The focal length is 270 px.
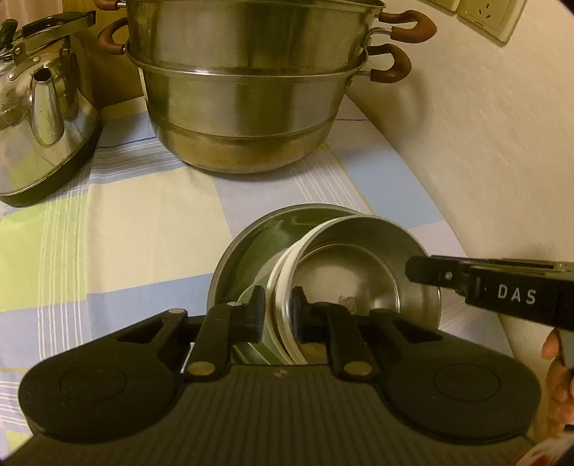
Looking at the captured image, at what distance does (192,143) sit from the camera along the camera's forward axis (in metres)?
0.261

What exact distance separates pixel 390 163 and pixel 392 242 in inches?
9.95

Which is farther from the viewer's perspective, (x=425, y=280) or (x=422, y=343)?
(x=425, y=280)

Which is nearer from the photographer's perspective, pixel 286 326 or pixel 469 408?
pixel 469 408

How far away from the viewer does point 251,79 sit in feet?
0.657

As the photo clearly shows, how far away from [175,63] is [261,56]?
7.8 centimetres

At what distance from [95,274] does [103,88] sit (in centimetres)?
32.5

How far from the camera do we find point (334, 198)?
1.074ft

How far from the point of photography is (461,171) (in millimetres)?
304

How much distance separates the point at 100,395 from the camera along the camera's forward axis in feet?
0.136

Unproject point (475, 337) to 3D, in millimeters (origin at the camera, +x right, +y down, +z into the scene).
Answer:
(241, 138, 247)

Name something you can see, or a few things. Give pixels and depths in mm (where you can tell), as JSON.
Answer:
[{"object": "checked tablecloth", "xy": [150, 214], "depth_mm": 276}, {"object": "wall socket", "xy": [488, 14]}, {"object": "cream wall", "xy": [466, 125], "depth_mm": 274}, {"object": "large stacked steel steamer pot", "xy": [244, 107], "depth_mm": 226}, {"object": "steel kettle", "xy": [39, 125]}]

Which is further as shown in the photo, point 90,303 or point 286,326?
point 90,303

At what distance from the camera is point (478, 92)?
0.237 m

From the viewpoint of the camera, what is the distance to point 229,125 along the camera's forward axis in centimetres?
23.7

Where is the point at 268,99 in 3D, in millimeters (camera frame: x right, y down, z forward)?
(-12, -116, 223)

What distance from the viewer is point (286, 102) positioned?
23.2 centimetres

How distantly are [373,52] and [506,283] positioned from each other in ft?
1.077
